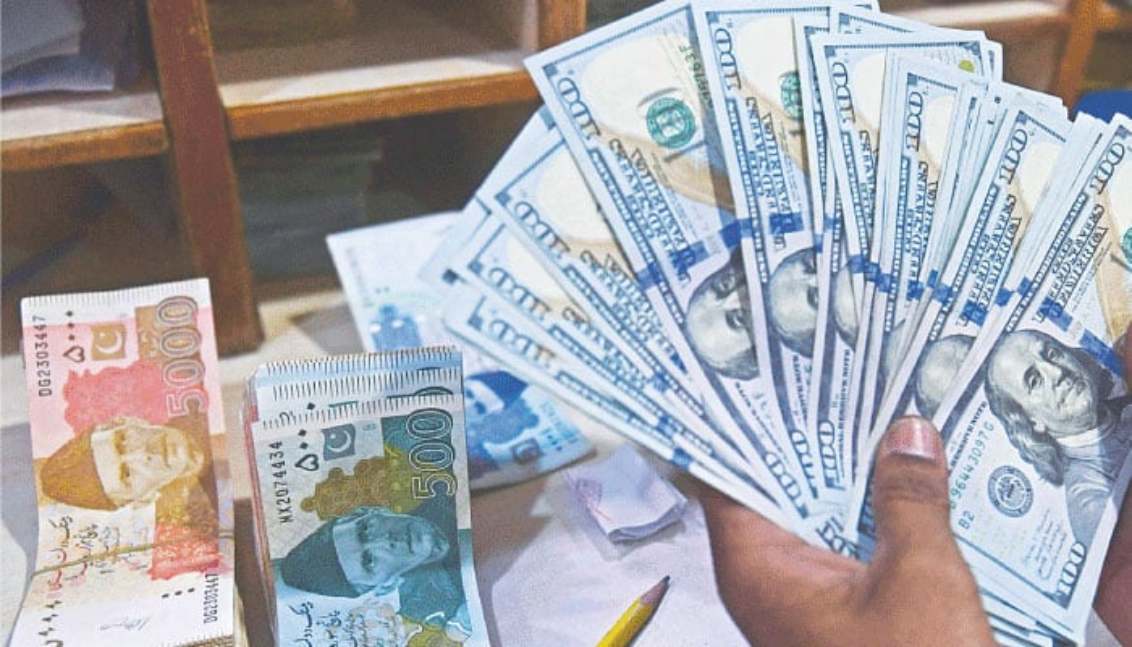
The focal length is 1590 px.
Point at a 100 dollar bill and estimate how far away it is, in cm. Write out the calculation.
Position in the image: (1053, 401)
Edges: (1019, 605), (1116, 120)
Size in pixels = √((1116 - 1019)² + (605 - 120)²) = 495 px
True size ≈ 14.5 cm
Distance from the camera = focal length · true size / size in pixels = 1590 · 14.5 / 495 = 46.6 cm
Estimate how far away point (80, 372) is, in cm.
48.5
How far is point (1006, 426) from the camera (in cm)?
47.0
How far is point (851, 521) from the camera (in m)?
0.48
